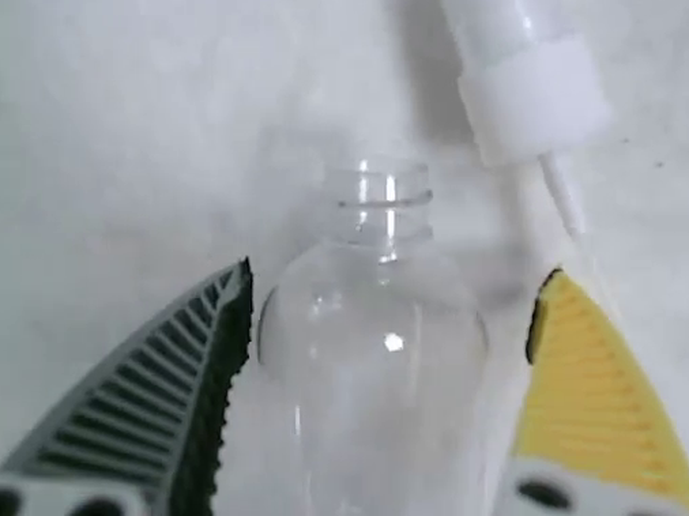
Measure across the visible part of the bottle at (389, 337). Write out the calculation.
Physical size: about 4.9 cm
Opposite edges: (263, 369), (477, 316)
Size in pixels = sqrt((477 - 263)^2 + (369 - 316)^2) = 220 px
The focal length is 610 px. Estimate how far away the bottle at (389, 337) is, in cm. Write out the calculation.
Distance from the camera = focal length * physical size / size in pixels = 610 * 4.9 / 220 = 13.6 cm
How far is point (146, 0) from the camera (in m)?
0.133
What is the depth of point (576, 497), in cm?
7.2
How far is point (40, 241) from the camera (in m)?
0.146
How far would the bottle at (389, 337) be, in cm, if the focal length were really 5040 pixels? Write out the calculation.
Distance from the camera = focal length * physical size / size in pixels = 5040 * 4.9 / 220 = 112.3 cm
